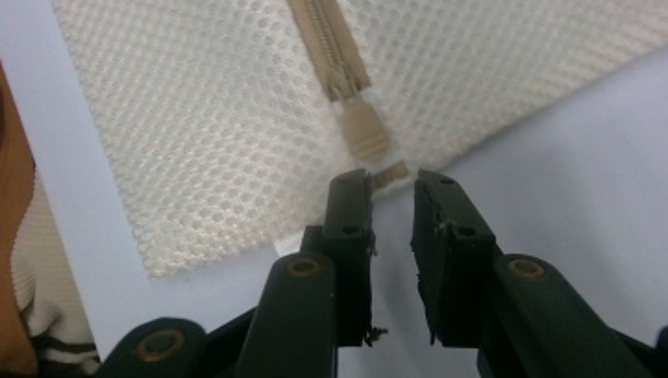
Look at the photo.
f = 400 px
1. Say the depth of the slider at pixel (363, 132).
The depth is 13.4 cm.
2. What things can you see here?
White mesh bag, beige zipper, dark gripper, pale surface, striped fabric, brown object
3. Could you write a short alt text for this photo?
A dark robot gripper reaches toward the zipped edge of a white mesh bag on a pale surface.
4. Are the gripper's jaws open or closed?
Open, with a gap between them
